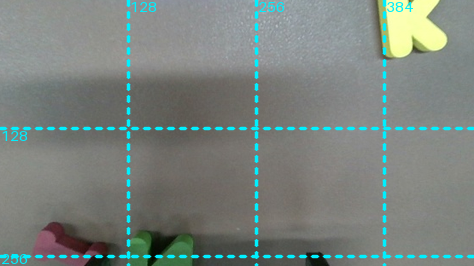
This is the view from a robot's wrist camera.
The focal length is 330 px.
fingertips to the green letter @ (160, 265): 2.4 centimetres
